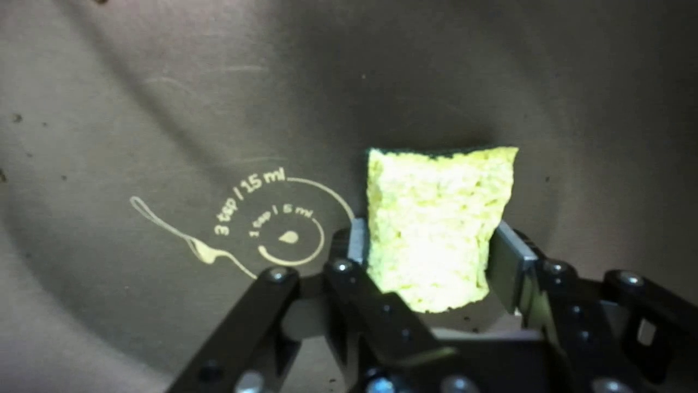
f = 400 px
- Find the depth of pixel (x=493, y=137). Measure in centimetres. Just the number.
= 14.7
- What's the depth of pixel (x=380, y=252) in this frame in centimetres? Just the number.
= 14.4
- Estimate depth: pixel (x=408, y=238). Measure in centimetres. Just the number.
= 14.2
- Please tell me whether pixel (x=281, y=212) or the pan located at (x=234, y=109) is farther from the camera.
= pixel (x=281, y=212)
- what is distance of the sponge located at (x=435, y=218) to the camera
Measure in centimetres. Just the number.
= 14.0
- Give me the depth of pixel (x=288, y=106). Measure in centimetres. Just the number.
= 14.0
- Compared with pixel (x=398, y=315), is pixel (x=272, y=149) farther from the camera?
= yes
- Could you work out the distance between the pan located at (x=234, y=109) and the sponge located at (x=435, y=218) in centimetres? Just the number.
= 8.0
